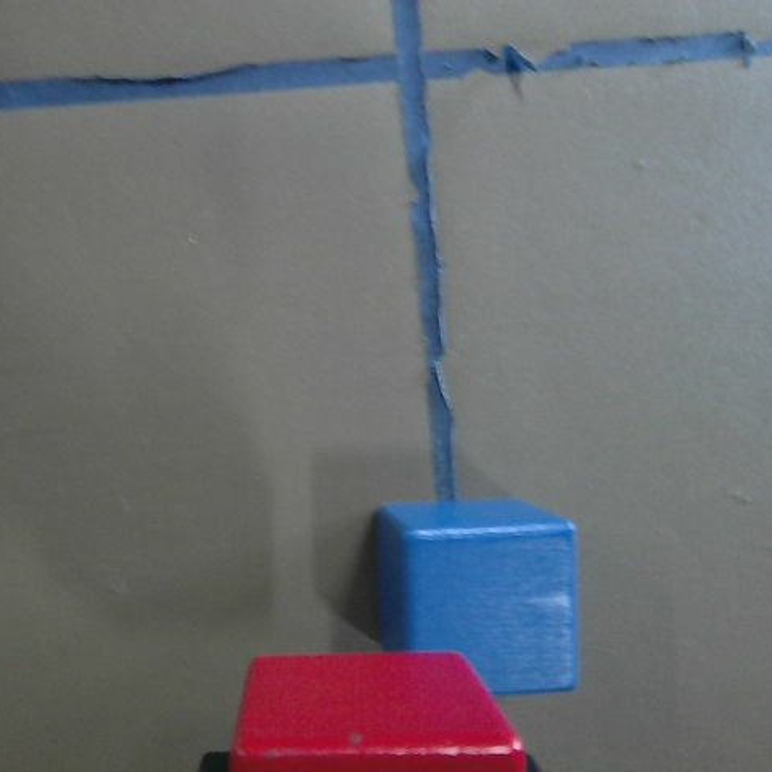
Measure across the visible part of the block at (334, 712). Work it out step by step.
True size ~ 5.0 cm
Endpoints: (242, 712), (500, 712)
Size in the image = 500 - 242 = 258 px
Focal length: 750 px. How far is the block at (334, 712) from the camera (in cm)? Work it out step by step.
Distance from the camera = focal length * true size / size in the image = 750 * 5.0 / 258 = 14.5 cm
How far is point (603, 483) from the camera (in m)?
0.267
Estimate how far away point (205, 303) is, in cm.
25.6
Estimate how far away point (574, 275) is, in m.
0.267
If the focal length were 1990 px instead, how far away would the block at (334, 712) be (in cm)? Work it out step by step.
Distance from the camera = focal length * true size / size in the image = 1990 * 5.0 / 258 = 38.6 cm
